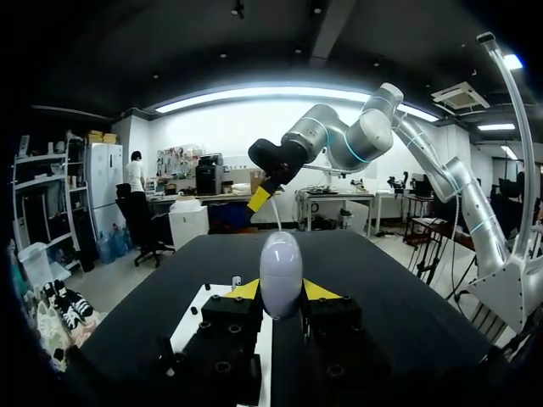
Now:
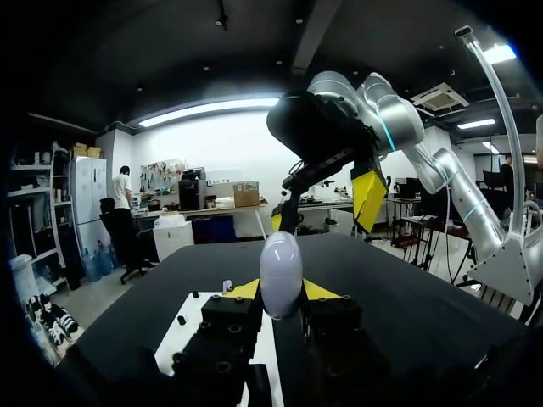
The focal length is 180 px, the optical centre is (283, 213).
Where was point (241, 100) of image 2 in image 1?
[259, 88]
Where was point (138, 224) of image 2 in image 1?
[154, 207]
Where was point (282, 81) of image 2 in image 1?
[301, 70]
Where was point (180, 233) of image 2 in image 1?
[195, 218]
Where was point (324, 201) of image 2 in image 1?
[340, 192]
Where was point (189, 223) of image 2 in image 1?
[205, 208]
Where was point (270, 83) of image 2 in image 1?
[288, 72]
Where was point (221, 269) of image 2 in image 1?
[232, 261]
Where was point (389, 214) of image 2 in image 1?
[404, 209]
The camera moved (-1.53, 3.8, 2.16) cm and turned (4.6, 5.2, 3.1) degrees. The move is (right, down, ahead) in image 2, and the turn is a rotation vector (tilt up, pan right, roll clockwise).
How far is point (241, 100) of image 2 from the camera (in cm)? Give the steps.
Same point in image 1: (259, 88)
Lens distortion: too large to triangulate
Depth ~ 239.4 cm
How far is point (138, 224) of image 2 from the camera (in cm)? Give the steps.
Same point in image 1: (154, 207)
Lens distortion: too large to triangulate
Depth ~ 263.2 cm
